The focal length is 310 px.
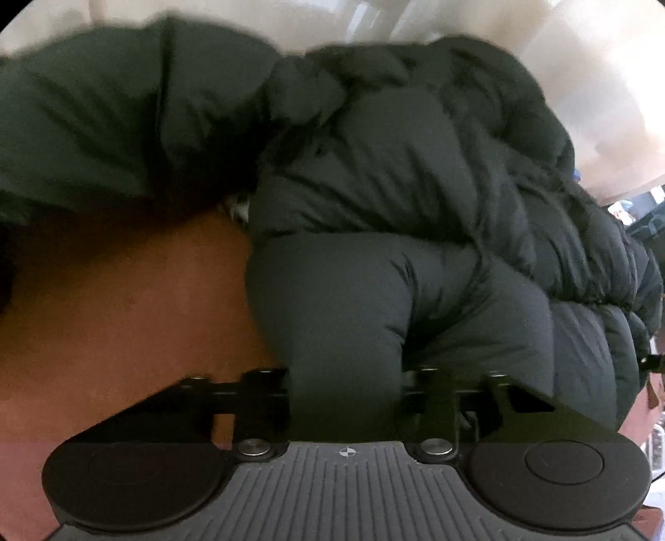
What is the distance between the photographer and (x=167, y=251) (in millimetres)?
229

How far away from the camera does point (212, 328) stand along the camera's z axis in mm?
220

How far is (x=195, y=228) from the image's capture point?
244 mm

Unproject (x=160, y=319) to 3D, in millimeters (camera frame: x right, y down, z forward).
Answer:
(-134, 28, 207)

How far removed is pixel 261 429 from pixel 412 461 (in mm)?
35

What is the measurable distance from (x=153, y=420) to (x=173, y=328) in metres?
0.163

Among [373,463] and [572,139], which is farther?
[572,139]

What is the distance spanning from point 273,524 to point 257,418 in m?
0.033

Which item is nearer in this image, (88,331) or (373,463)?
(373,463)

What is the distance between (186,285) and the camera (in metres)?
0.225

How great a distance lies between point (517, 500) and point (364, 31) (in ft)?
1.686

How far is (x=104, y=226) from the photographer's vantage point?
0.213 m

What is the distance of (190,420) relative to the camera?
0.066 metres

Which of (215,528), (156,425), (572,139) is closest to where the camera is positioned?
(215,528)

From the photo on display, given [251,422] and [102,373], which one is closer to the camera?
[251,422]

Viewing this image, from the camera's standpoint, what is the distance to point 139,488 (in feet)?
0.136

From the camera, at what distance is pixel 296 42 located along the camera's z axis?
36.6 centimetres

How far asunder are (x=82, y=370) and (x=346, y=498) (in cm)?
22.4

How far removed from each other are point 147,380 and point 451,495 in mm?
212

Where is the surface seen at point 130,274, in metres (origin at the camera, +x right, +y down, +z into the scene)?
(-0.166, -0.007, 0.210)

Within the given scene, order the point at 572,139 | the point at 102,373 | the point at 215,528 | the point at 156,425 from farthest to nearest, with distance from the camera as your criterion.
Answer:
the point at 572,139 > the point at 102,373 > the point at 156,425 > the point at 215,528

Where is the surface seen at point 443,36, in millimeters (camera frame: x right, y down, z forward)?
(159, -372, 341)

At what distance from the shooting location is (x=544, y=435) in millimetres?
54
